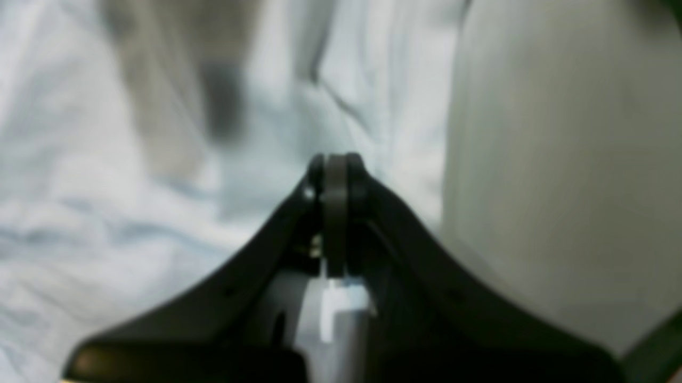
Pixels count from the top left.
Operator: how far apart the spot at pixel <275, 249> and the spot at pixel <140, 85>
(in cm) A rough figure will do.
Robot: Roughly 14 centimeters
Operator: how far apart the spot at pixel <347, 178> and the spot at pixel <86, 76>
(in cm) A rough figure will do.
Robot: Roughly 17 centimeters
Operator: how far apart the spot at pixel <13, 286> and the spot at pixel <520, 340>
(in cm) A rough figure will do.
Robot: Roughly 29 centimeters
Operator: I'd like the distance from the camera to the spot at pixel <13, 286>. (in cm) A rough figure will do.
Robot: Roughly 19 centimeters
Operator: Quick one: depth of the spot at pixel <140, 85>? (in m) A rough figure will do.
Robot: Roughly 0.15 meters
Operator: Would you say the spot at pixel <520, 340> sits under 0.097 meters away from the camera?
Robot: Yes
